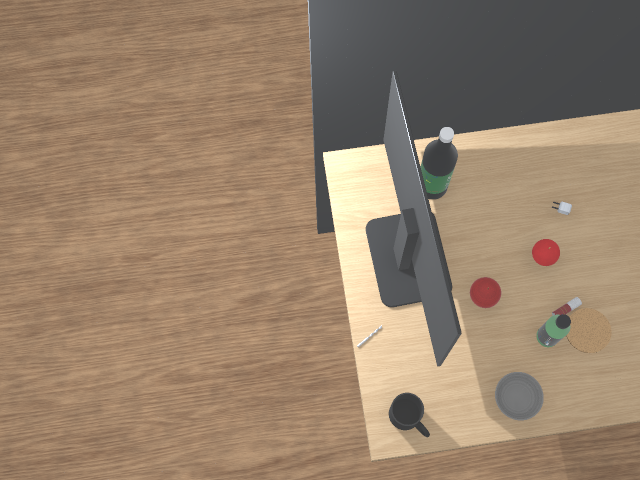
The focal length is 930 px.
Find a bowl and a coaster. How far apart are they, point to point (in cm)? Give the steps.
Bowl: pixel (519, 396), depth ≈ 208.3 cm
Coaster: pixel (589, 330), depth ≈ 212.8 cm
Difference in the image plane ≈ 22.3 cm
Depth difference = 212.8 - 208.3 = 4.5 cm
Total distance = √(difference in the image plane² + depth difference²) = √(22.3² + 4.5²) = 22.7 cm
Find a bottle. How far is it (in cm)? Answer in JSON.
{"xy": [439, 164], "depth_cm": 204.4}
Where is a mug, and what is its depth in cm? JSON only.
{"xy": [408, 413], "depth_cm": 207.4}
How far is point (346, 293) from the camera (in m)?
2.17
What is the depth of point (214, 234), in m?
3.20
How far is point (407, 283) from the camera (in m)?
2.16
